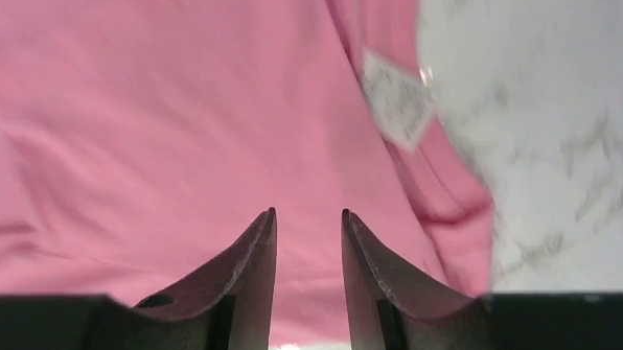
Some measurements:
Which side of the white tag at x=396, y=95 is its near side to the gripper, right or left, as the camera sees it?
left

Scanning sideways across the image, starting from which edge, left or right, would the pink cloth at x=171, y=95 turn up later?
right

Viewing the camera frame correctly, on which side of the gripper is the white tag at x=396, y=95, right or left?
right

